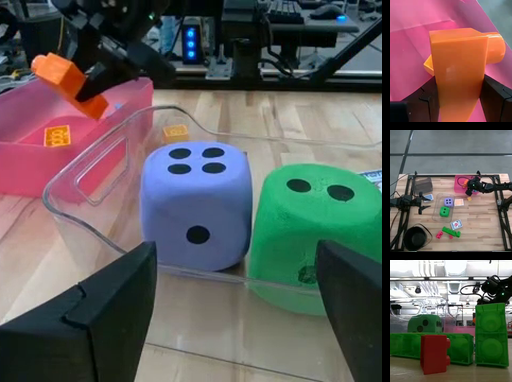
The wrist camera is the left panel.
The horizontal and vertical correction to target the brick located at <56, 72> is 0.18m to the left and 0.05m up.
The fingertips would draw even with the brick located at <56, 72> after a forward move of 0.31m.
